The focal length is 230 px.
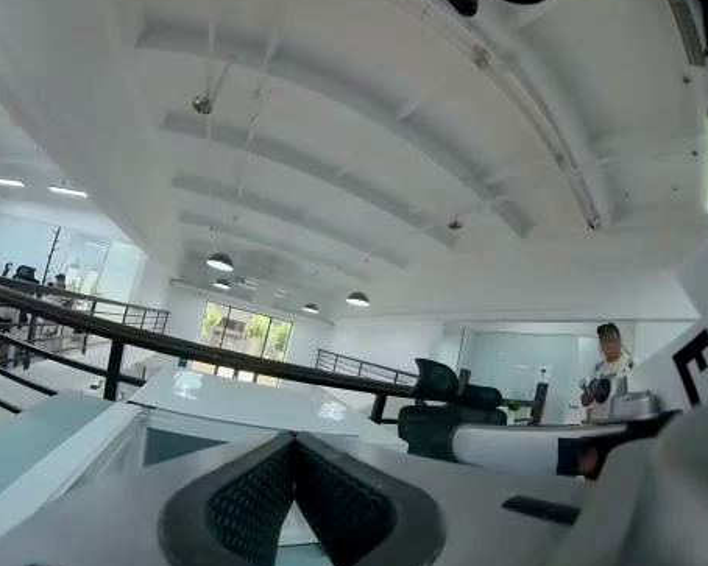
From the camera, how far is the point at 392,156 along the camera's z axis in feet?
11.042

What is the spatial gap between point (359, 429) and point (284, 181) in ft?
14.627

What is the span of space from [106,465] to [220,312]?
6088 mm

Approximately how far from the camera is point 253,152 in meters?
3.273

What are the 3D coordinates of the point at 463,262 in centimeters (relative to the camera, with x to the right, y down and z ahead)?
(243.9, -48.3, 529.1)

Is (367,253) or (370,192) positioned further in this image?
(367,253)

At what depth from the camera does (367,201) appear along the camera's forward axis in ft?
14.009

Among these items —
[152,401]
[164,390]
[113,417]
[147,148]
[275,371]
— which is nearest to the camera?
[113,417]

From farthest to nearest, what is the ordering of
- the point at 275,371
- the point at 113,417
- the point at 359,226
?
the point at 359,226 → the point at 275,371 → the point at 113,417

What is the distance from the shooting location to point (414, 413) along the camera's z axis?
2.914 feet

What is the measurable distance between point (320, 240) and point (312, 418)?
18.187ft

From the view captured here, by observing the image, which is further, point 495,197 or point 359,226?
point 359,226

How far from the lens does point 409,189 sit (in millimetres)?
4013

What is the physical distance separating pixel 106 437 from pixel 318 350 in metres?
6.466

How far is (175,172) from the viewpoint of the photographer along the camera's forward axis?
3.763m

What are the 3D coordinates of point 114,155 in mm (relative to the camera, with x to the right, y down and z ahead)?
(-2837, -1817, 1901)

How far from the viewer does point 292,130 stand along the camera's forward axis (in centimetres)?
308.1

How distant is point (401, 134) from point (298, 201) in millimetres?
2577

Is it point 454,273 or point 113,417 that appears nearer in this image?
point 113,417

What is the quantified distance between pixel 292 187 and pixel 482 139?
10.248 feet

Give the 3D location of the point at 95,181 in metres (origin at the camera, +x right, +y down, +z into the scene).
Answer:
(-2.906, -1.403, 1.707)

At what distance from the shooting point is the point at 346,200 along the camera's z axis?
4455 millimetres

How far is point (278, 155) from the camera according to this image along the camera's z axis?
3459 millimetres
